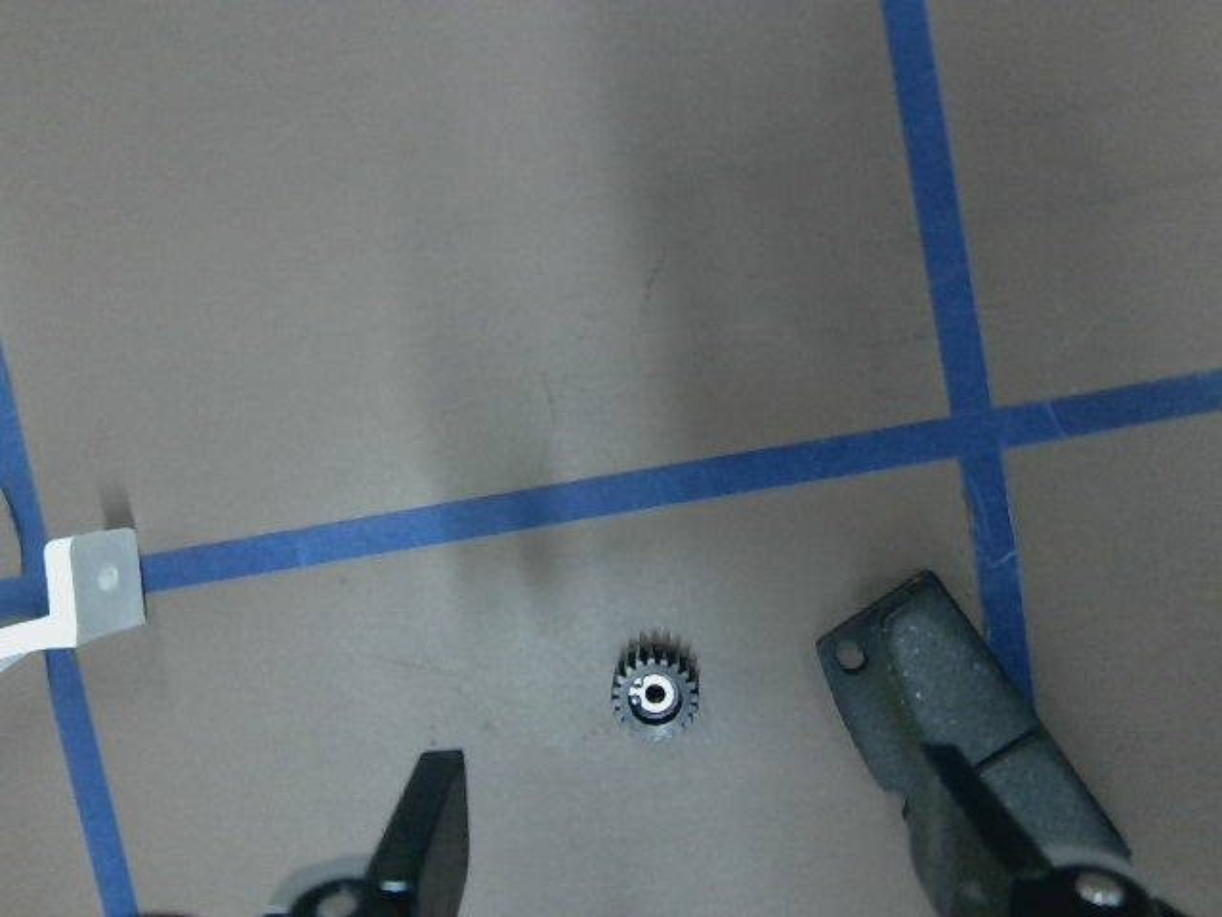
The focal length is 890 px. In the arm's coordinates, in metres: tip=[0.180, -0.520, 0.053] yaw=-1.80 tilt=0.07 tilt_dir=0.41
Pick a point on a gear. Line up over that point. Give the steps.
Gear: at (655, 688)
Where the gripper would land: (679, 683)
Error right in the image ≈ -0.006 m
Error up in the image ≈ -0.004 m
Image right, in the arm's axes = (cos(yaw), sin(yaw)) = (cos(-1.80), sin(-1.80)) = (-0.227, -0.974)
Image up, in the arm's axes = (-sin(yaw), cos(yaw)) = (0.974, -0.227)
Move = error right · image right + error up · image up = -0.006 · (-0.227, -0.974) + (-0.004) · (0.974, -0.227) = (-0.003, 0.007) m
New position = tip + move = (0.180, -0.520) + (-0.003, 0.007) = (0.177, -0.513) m
Length of the move = √((-0.003)² + 0.007²) = 0.008 m
Lined up already (within 0.02 m)? 0.008 < 0.02, so yes
